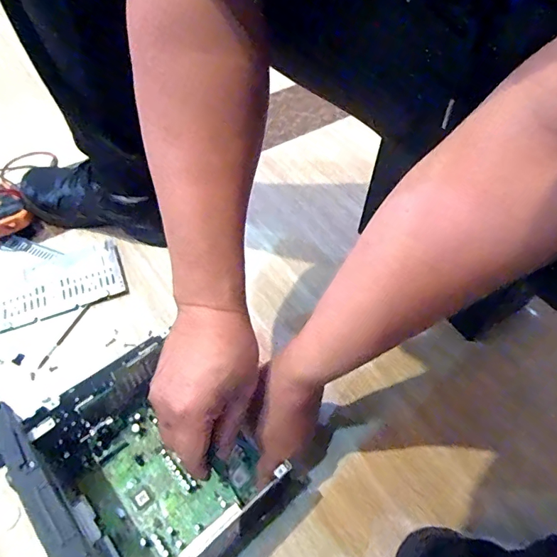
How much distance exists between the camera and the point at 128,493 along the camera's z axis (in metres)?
0.419

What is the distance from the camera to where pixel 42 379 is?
504 millimetres

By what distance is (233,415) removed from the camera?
12.44 inches

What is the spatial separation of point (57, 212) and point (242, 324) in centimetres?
43.6

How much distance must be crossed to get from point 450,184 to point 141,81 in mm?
201

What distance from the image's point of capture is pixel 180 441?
0.962 ft

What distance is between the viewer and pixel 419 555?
14.41 inches

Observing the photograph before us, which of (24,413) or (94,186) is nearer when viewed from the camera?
(24,413)

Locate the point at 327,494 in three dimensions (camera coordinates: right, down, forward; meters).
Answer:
(0.050, 0.224, 0.444)

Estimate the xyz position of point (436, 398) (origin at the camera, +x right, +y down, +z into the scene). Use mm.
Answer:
(187, 142, 507)

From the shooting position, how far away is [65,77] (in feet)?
1.540

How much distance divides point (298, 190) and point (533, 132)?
528 millimetres

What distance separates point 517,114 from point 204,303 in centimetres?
21.8

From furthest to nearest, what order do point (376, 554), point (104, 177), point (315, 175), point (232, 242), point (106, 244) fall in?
point (315, 175), point (106, 244), point (104, 177), point (376, 554), point (232, 242)

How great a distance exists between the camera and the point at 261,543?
0.415 m

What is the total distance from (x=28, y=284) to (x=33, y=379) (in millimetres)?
144

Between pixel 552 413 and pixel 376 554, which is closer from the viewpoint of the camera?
pixel 376 554

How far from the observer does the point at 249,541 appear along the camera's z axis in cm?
41.6

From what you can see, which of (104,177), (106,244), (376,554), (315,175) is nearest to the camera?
(376,554)

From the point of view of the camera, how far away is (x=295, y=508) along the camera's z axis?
43.4 cm

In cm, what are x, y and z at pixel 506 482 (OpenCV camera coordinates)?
(23.9, 21.3, 44.9)

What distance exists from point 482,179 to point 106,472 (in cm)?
42.5

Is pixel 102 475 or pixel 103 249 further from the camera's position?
pixel 103 249
